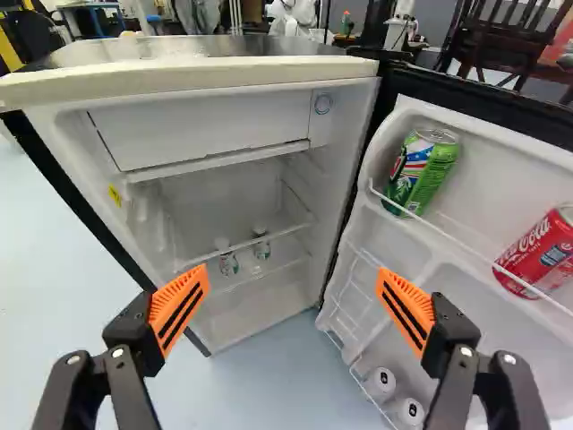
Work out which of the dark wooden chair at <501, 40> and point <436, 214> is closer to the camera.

point <436, 214>

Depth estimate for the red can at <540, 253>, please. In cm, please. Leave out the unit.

20.9

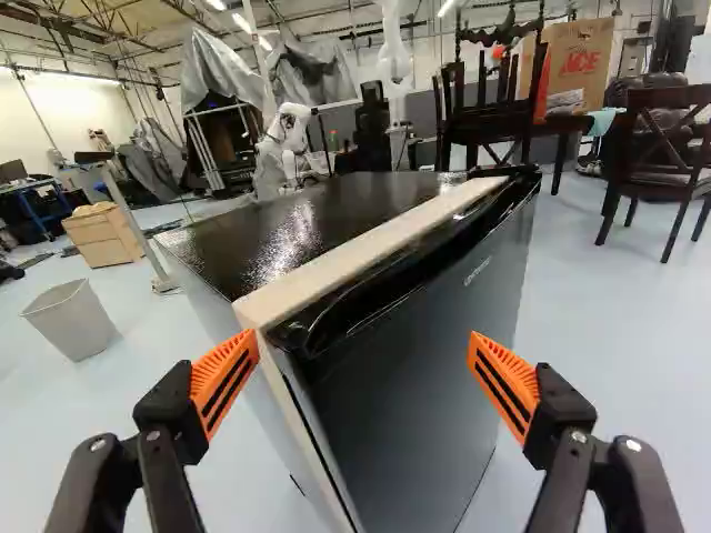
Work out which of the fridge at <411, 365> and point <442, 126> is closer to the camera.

fridge at <411, 365>

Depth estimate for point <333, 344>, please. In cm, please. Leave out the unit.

17.9

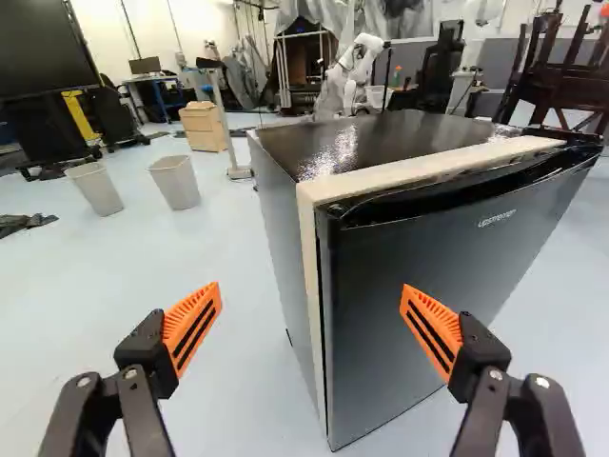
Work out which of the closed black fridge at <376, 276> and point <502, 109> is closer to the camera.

closed black fridge at <376, 276>

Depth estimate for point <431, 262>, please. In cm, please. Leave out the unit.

29.3

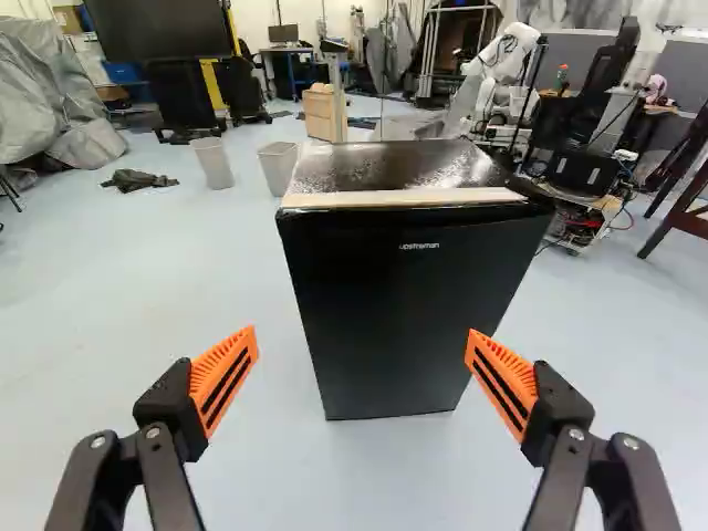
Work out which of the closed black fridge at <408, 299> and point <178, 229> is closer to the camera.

closed black fridge at <408, 299>

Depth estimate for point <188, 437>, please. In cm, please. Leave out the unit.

11.1

